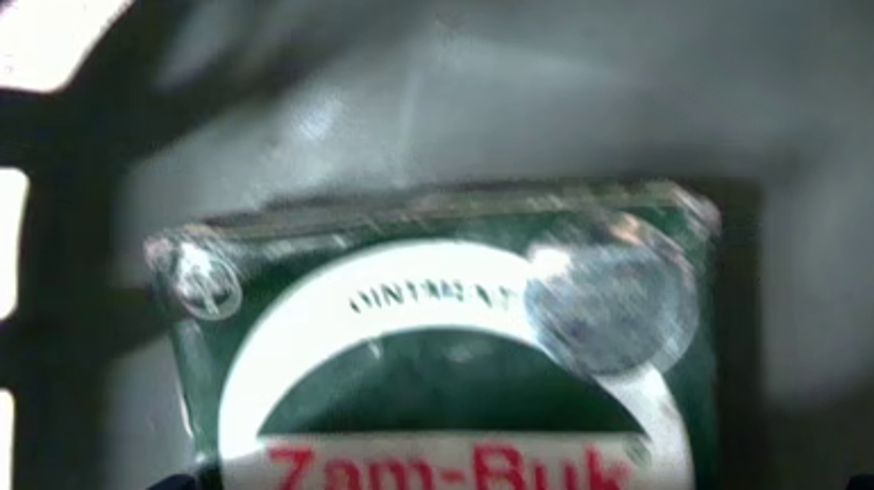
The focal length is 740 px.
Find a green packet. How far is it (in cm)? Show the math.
Pixel: (446, 348)
Endpoints: (194, 432), (714, 423)
Size in pixels = √((714 - 194)² + (432 - 423)²) = 520 px
True size ≈ 6.2 cm
Depth = focal length · true size / size in pixels = 740 · 6.2 / 520 = 8.8 cm
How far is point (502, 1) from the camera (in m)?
0.098
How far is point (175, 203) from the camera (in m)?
0.105
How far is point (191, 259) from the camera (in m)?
0.087
